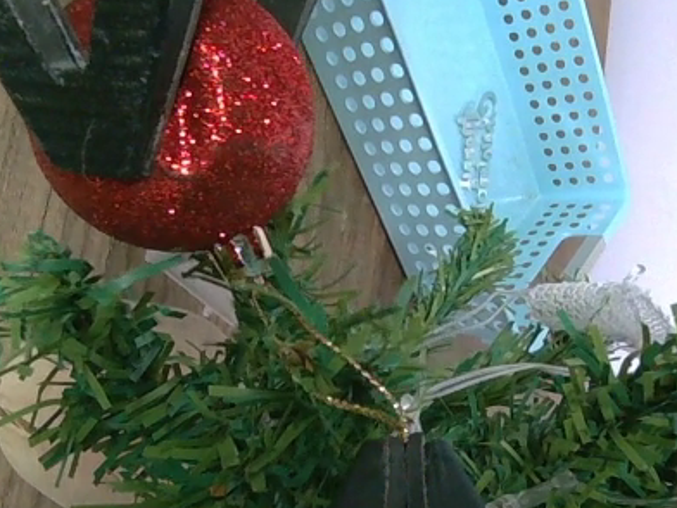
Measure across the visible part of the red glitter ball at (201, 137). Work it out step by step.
Actual size ≈ 4.5 cm
Opposite edges: (100, 229), (297, 52)
Size in the image = √((297 - 100)² + (229 - 52)²) = 265 px
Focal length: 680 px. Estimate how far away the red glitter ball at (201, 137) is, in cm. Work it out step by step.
Depth = focal length × actual size / size in the image = 680 × 4.5 / 265 = 11.5 cm
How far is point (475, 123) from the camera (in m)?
0.54
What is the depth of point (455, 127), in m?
0.52
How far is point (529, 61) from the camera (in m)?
0.55
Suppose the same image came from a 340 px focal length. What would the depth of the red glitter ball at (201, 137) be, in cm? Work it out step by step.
Depth = focal length × actual size / size in the image = 340 × 4.5 / 265 = 5.8 cm
